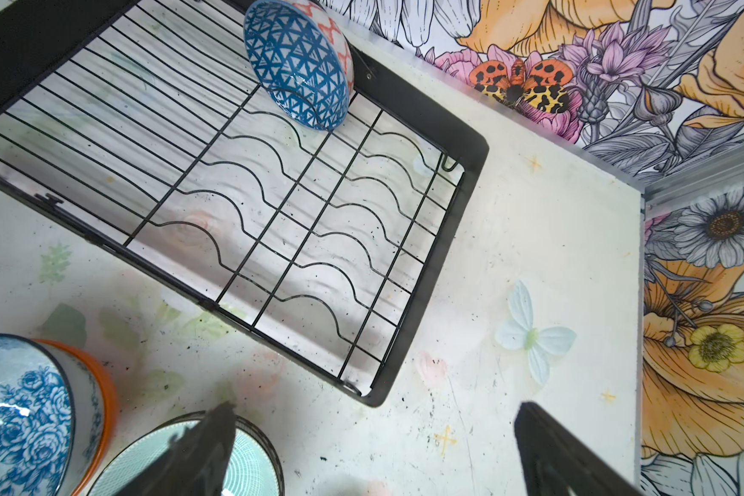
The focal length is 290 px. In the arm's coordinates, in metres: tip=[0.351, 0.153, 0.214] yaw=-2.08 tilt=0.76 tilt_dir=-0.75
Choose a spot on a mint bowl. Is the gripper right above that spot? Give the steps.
Mint bowl: at (255, 467)
Going straight down, the gripper lands at: (327, 366)
Gap right in the picture ≈ -0.050 m
Gap up in the picture ≈ -0.053 m
Picture right, in the arm's axes = (cos(yaw), sin(yaw)) = (cos(-2.08), sin(-2.08)) = (-0.487, -0.873)
Picture up, in the arm's axes = (-sin(yaw), cos(yaw)) = (0.873, -0.487)
Move = gap right · picture right + gap up · picture up = -0.050 · (-0.487, -0.873) + (-0.053) · (0.873, -0.487) = (-0.022, 0.069) m
Goal = tip + move = (0.351, 0.153) + (-0.022, 0.069) = (0.329, 0.222) m
Length of the move = √((-0.022)² + 0.069²) = 0.072 m
Lined up (within 0.02 m)? 0.072 ≥ 0.02, so no
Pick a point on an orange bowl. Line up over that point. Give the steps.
Orange bowl: at (104, 383)
Going straight down, the gripper lands at: (327, 366)
Gap right in the picture ≈ -0.158 m
Gap up in the picture ≈ -0.004 m
Picture right, in the arm's axes = (cos(yaw), sin(yaw)) = (cos(-2.08), sin(-2.08)) = (-0.487, -0.873)
Picture up, in the arm's axes = (-sin(yaw), cos(yaw)) = (0.873, -0.487)
Move = gap right · picture right + gap up · picture up = -0.158 · (-0.487, -0.873) + (-0.004) · (0.873, -0.487) = (0.073, 0.140) m
Goal = tip + move = (0.351, 0.153) + (0.073, 0.140) = (0.424, 0.293) m
Length of the move = √(0.073² + 0.140²) = 0.158 m
Lined up already (within 0.02 m)? 0.158 ≥ 0.02, so no
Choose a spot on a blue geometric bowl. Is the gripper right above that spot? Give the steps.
Blue geometric bowl: at (298, 64)
Going straight down, the gripper lands at: (327, 366)
Gap right in the picture ≈ -0.044 m
Gap up in the picture ≈ 0.270 m
Picture right, in the arm's axes = (cos(yaw), sin(yaw)) = (cos(-2.08), sin(-2.08)) = (-0.487, -0.873)
Picture up, in the arm's axes = (-sin(yaw), cos(yaw)) = (0.873, -0.487)
Move = gap right · picture right + gap up · picture up = -0.044 · (-0.487, -0.873) + 0.270 · (0.873, -0.487) = (0.257, -0.093) m
Goal = tip + move = (0.351, 0.153) + (0.257, -0.093) = (0.608, 0.060) m
Length of the move = √(0.257² + (-0.093)²) = 0.273 m
Lined up (within 0.02 m)? 0.273 ≥ 0.02, so no
